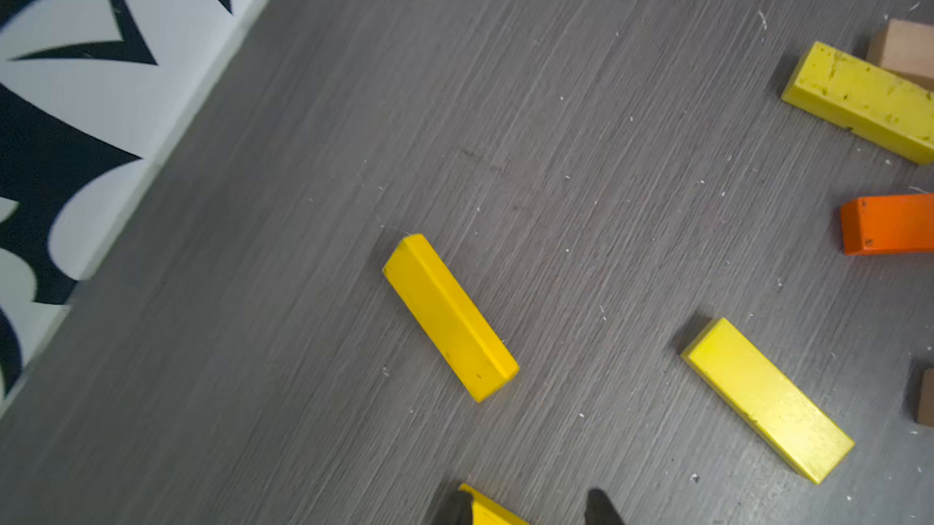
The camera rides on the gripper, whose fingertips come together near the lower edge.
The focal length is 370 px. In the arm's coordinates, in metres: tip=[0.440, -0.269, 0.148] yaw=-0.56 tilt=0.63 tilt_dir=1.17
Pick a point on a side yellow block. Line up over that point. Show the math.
Side yellow block: at (859, 96)
Where the gripper would land: (544, 429)
Gap right in the image ≈ 0.183 m
Gap up in the image ≈ 0.177 m
Image right, in the arm's axes = (cos(yaw), sin(yaw)) = (cos(-0.56), sin(-0.56)) = (0.847, -0.531)
Image up, in the arm's axes = (-sin(yaw), cos(yaw)) = (0.531, 0.847)
Move = gap right × image right + gap up × image up = 0.183 × (0.847, -0.531) + 0.177 × (0.531, 0.847) = (0.249, 0.053) m
Target = tip + move = (0.440, -0.269) + (0.249, 0.053) = (0.689, -0.216) m
Length of the move = √(0.249² + 0.053²) = 0.255 m
Already lined up (within 0.02 m)? 0.255 ≥ 0.02, so no
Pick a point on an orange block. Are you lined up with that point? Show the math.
Orange block: at (896, 232)
Where the gripper would land: (544, 429)
Gap right in the image ≈ 0.193 m
Gap up in the image ≈ 0.102 m
Image right, in the arm's axes = (cos(yaw), sin(yaw)) = (cos(-0.56), sin(-0.56)) = (0.847, -0.531)
Image up, in the arm's axes = (-sin(yaw), cos(yaw)) = (0.531, 0.847)
Move = gap right × image right + gap up × image up = 0.193 × (0.847, -0.531) + 0.102 × (0.531, 0.847) = (0.218, -0.016) m
Target = tip + move = (0.440, -0.269) + (0.218, -0.016) = (0.658, -0.285) m
Length of the move = √(0.218² + (-0.016)²) = 0.219 m
Lined up (within 0.02 m)? 0.219 ≥ 0.02, so no
